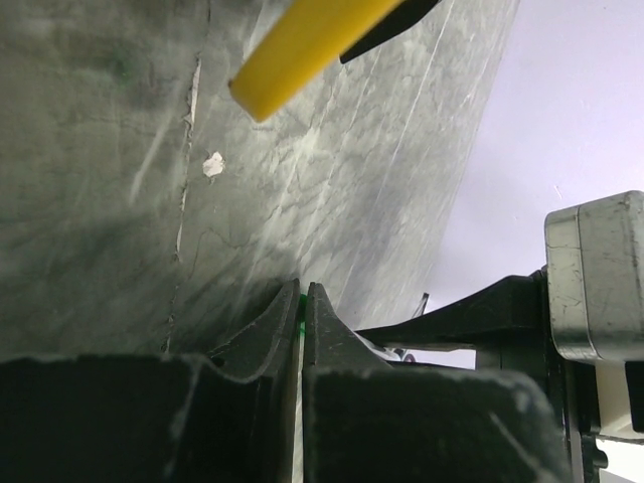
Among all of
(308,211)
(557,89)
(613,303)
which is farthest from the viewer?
(557,89)

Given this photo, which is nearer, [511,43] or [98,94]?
[98,94]

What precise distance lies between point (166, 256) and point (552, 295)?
0.319ft

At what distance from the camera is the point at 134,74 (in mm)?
65

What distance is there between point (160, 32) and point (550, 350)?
152mm

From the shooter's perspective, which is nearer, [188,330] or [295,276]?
[188,330]

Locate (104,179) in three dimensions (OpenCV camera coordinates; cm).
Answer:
(-3.7, -1.1, 6.7)

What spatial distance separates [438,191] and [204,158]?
374mm

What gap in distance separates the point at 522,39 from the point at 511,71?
0.046m

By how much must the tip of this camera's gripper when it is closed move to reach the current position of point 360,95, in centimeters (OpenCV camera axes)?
(2.1, -7.6, 0.4)

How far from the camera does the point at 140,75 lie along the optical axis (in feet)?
0.218

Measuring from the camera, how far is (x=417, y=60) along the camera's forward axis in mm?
204

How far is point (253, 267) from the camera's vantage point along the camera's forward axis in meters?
0.122

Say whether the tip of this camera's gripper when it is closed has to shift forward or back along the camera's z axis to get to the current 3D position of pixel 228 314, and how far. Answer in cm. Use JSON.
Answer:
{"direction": "back", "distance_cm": 3.1}

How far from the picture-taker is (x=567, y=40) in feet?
1.835

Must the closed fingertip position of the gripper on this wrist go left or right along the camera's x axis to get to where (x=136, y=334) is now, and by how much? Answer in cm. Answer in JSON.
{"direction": "left", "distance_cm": 3.5}

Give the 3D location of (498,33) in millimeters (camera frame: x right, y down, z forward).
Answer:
(207, -245, 454)

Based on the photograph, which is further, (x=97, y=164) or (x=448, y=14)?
(x=448, y=14)

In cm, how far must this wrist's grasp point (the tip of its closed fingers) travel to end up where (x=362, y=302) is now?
13.0

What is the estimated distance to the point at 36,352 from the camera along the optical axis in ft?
0.216

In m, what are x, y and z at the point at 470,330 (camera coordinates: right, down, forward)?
(0.065, 0.038, 0.170)

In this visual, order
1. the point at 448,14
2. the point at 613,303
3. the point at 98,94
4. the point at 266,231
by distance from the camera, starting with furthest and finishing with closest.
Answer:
the point at 448,14, the point at 266,231, the point at 613,303, the point at 98,94

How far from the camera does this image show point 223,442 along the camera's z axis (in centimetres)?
4.7

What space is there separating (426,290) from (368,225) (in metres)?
0.518

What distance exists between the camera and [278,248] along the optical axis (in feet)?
0.437

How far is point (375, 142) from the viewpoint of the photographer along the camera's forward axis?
0.188 metres

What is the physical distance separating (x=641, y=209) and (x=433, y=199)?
32.5 cm
